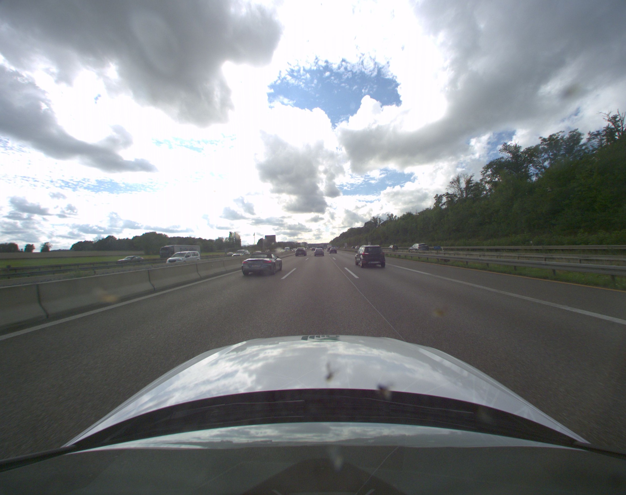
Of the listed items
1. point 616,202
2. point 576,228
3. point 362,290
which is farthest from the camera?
point 576,228

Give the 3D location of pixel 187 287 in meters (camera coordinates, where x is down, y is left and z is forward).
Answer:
(1.68, 5.32, 9.60)

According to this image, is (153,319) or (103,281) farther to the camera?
(103,281)

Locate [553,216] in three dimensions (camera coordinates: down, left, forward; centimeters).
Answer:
(-338, -2742, 2724)

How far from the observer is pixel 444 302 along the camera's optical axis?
20.3 feet

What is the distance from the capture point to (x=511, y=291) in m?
7.30

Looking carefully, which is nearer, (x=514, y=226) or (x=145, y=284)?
(x=145, y=284)

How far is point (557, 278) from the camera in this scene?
969cm

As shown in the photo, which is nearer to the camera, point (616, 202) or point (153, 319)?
point (153, 319)

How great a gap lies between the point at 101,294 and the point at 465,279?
13.1m

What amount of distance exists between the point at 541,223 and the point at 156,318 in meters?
38.3

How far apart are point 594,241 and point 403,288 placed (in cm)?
2410

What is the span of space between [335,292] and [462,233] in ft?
140

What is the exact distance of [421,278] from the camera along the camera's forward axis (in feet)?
34.5

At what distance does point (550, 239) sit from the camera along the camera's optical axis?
79.4 ft

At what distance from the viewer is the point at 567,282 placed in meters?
8.80

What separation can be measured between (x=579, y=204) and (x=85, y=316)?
1500 inches

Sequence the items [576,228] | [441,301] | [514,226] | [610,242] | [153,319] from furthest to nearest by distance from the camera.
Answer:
[514,226] > [576,228] > [610,242] > [441,301] > [153,319]

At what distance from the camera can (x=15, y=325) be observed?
4.95 metres

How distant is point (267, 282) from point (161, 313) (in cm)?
497

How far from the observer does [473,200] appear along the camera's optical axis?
150 feet

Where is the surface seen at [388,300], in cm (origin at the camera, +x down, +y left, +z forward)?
(149, -195, 645)

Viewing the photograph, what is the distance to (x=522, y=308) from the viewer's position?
17.6ft
